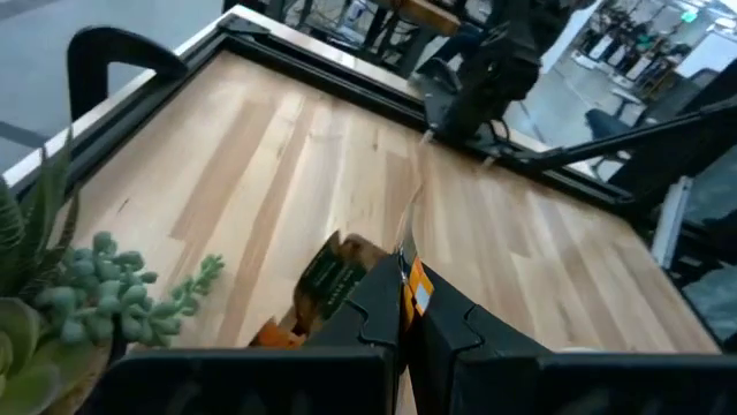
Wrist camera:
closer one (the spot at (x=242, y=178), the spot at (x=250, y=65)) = spot at (x=242, y=178)
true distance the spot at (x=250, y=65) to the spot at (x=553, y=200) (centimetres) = 50.2
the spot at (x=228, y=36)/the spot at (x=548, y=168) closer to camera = spot at (x=228, y=36)
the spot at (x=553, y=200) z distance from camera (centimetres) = 60.2
